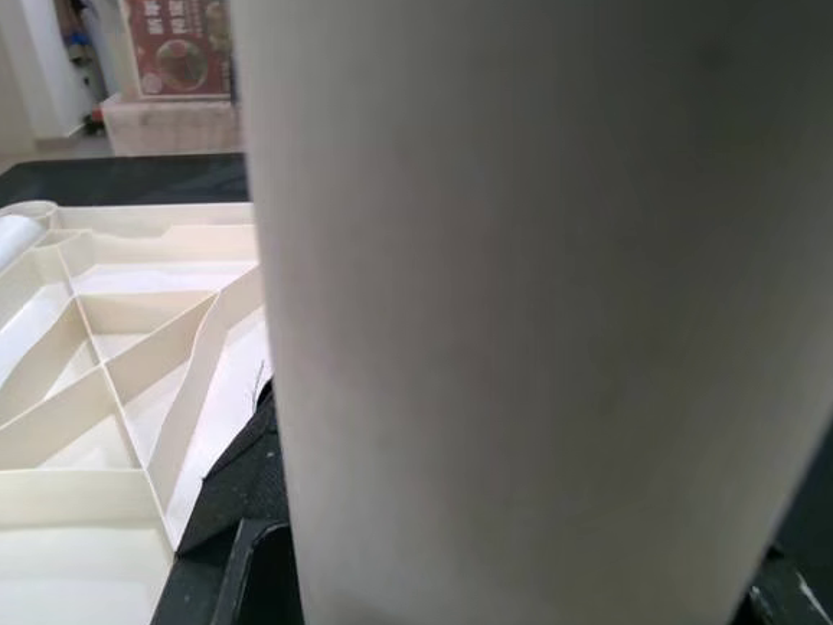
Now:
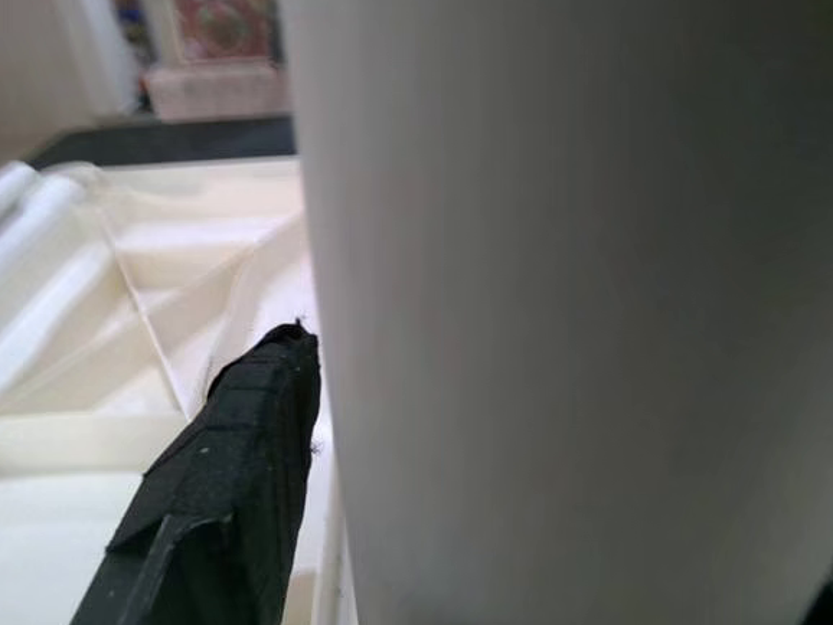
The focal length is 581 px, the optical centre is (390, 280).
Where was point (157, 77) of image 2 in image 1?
[113, 110]
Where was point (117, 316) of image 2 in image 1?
[74, 363]
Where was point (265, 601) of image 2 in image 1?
out of view
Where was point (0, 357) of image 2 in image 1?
out of view
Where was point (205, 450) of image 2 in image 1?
on the gripper
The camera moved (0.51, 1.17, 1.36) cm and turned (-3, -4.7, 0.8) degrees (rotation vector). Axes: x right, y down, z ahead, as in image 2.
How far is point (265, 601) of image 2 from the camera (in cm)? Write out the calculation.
Match in image 1: out of view, so can't triangulate
Depth by eye ≈ 6.6 cm
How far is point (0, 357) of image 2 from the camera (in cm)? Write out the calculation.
Match in image 1: out of view, so can't triangulate
Depth by eye ≈ 31.3 cm
